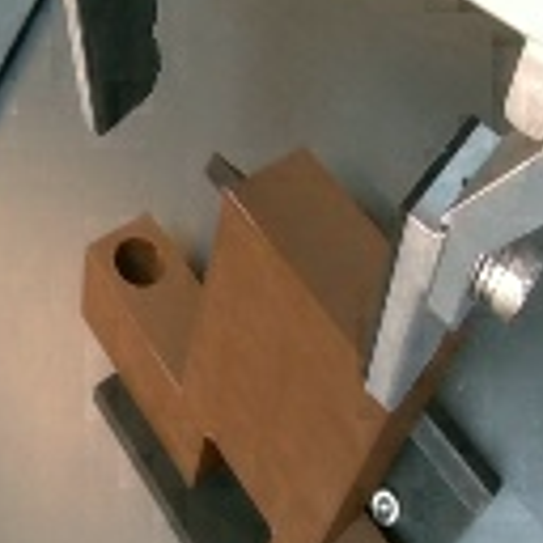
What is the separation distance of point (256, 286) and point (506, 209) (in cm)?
8.5

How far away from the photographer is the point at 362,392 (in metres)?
0.157

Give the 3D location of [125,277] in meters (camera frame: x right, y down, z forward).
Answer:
(-0.059, 0.002, 0.264)

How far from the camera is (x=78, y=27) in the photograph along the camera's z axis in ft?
0.477

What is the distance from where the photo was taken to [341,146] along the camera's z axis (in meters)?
0.263

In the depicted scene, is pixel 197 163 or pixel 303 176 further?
pixel 197 163

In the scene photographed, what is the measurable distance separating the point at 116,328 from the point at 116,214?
69 mm

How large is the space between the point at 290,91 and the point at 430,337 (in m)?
0.163

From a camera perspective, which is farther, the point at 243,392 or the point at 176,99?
the point at 176,99

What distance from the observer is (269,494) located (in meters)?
0.199

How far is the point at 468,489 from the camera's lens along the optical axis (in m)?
0.186

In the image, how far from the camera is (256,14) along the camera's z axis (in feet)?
0.931

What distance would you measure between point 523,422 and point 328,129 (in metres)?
0.108

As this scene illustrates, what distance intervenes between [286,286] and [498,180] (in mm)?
75

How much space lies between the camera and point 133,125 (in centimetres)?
30.1

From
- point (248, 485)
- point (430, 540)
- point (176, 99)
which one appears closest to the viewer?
point (248, 485)

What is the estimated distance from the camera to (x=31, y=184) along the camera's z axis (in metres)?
0.321

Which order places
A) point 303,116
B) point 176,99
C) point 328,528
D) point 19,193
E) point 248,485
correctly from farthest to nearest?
1. point 19,193
2. point 176,99
3. point 303,116
4. point 248,485
5. point 328,528

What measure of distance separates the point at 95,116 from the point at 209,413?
0.085 meters

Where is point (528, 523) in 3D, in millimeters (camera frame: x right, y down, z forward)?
(85, 63, 223)

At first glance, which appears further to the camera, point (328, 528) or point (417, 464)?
point (417, 464)

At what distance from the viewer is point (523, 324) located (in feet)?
0.760

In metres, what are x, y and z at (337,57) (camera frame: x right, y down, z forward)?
(0.025, -0.062, 0.268)
